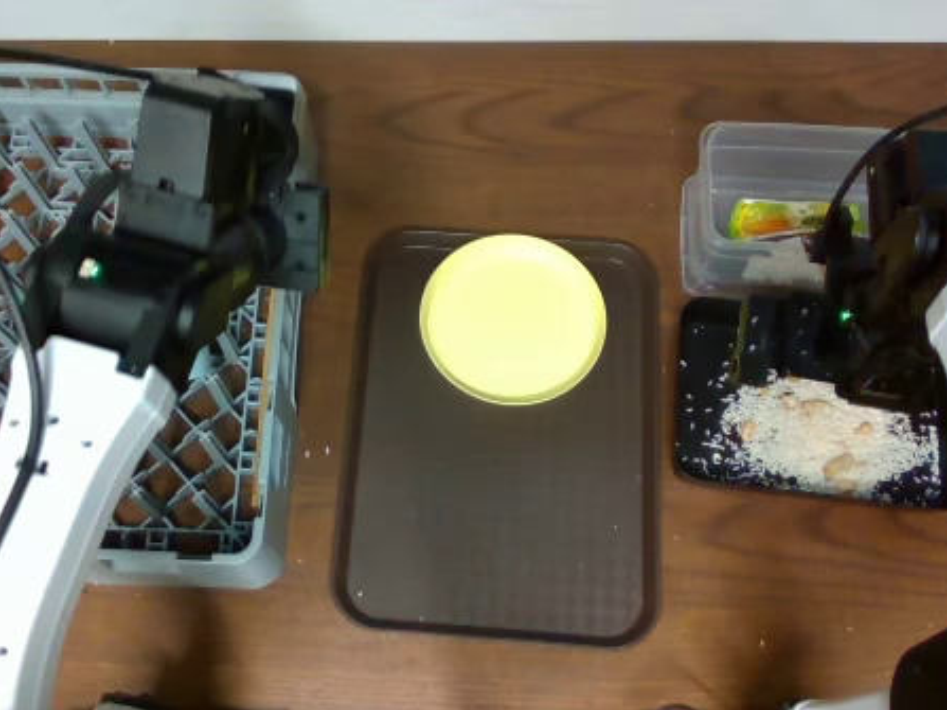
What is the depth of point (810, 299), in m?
0.69
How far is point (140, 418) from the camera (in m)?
0.44
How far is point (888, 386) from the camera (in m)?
0.67
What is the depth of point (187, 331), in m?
0.45
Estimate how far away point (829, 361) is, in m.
0.67
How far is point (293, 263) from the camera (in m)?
0.61
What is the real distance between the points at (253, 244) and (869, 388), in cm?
43.3
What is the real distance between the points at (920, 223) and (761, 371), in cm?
19.3
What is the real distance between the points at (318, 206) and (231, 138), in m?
0.11
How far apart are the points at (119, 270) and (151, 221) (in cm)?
5.1
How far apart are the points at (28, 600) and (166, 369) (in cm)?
11.9
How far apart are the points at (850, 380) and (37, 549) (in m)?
0.54
